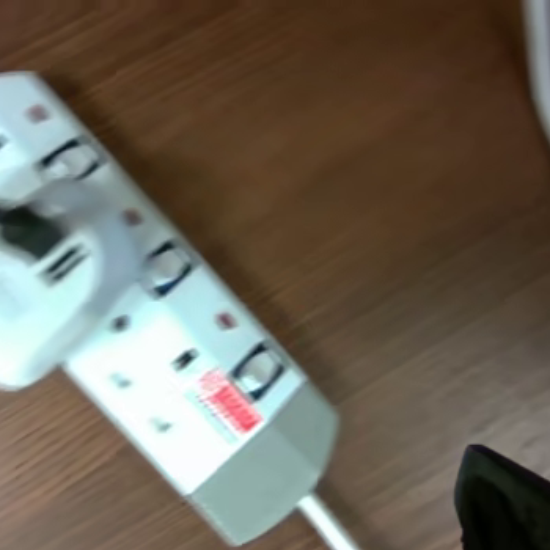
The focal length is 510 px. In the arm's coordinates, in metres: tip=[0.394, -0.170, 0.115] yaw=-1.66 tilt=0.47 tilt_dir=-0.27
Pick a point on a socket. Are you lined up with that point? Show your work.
Socket: pixel (184, 346)
Going straight down, the gripper lands at: (189, 381)
Gap right in the image ≈ -0.002 m
Gap up in the image ≈ 0.013 m
Image right, in the arm's axes = (cos(yaw), sin(yaw)) = (cos(-1.66), sin(-1.66)) = (-0.089, -0.996)
Image up, in the arm's axes = (-sin(yaw), cos(yaw)) = (0.996, -0.089)
Move = gap right × image right + gap up × image up = -0.002 × (-0.089, -0.996) + 0.013 × (0.996, -0.089) = (0.013, 0.001) m
Target = tip + move = (0.394, -0.170) + (0.013, 0.001) = (0.407, -0.169) m
Length of the move = √(0.013² + 0.001²) = 0.013 m
Lined up (within 0.02 m)? 0.013 < 0.02, so yes
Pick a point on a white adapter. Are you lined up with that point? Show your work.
White adapter: pixel (10, 308)
Going straight down, the gripper lands at: (189, 381)
Gap right in the image ≈ -0.058 m
Gap up in the image ≈ 0.028 m
Image right, in the arm's axes = (cos(yaw), sin(yaw)) = (cos(-1.66), sin(-1.66)) = (-0.089, -0.996)
Image up, in the arm's axes = (-sin(yaw), cos(yaw)) = (0.996, -0.089)
Move = gap right × image right + gap up × image up = -0.058 × (-0.089, -0.996) + 0.028 × (0.996, -0.089) = (0.033, 0.055) m
Target = tip + move = (0.394, -0.170) + (0.033, 0.055) = (0.427, -0.115) m
Length of the move = √(0.033² + 0.055²) = 0.064 m
Lined up (within 0.02 m)? 0.064 ≥ 0.02, so no
